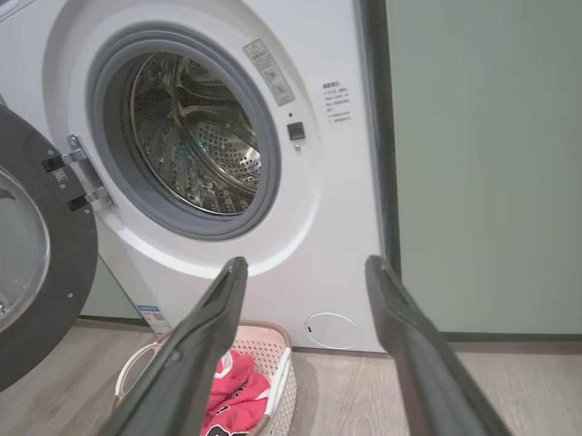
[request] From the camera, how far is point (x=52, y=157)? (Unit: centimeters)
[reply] About 52.3 cm.
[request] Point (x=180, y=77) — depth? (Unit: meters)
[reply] 0.829 m.
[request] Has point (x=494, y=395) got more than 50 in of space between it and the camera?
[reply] No.
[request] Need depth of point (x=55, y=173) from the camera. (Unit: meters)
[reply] The camera is 0.522 m from point (x=55, y=173).
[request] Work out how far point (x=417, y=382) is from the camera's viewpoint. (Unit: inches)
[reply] Approximately 2.3 in.
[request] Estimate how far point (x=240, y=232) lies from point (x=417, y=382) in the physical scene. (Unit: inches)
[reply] My estimate is 20.1 in.
